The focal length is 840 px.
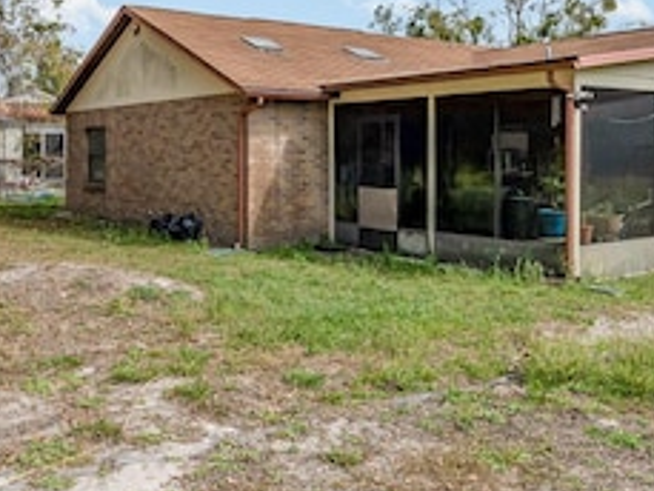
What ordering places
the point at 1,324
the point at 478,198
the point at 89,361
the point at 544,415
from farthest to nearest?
the point at 478,198 > the point at 1,324 > the point at 89,361 > the point at 544,415

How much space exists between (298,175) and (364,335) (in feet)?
22.4

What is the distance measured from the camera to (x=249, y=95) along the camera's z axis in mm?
12965

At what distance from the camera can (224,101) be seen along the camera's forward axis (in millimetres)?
13831

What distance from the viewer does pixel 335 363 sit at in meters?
6.56

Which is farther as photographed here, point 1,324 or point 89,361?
point 1,324

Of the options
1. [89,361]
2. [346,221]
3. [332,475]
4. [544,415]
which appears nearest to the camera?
[332,475]

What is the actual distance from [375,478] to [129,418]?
1747 millimetres

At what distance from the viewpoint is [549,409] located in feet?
17.7

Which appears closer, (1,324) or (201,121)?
(1,324)

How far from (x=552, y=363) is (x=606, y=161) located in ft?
16.5

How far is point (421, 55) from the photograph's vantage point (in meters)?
18.1

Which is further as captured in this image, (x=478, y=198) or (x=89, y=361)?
(x=478, y=198)

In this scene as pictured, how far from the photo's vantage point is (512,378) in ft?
20.0

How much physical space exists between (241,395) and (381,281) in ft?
15.4

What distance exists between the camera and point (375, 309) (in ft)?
27.3

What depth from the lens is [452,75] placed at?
10.8 meters

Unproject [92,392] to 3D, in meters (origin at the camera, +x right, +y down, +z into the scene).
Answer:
(-1.57, 0.96, 5.92)

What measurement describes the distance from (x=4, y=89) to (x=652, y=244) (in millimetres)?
18493

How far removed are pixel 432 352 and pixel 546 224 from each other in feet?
14.1

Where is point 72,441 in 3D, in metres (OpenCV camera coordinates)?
(-1.42, 1.06, 4.96)

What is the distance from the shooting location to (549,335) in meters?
7.27

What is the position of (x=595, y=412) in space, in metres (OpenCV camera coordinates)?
(1.67, 1.01, 5.36)
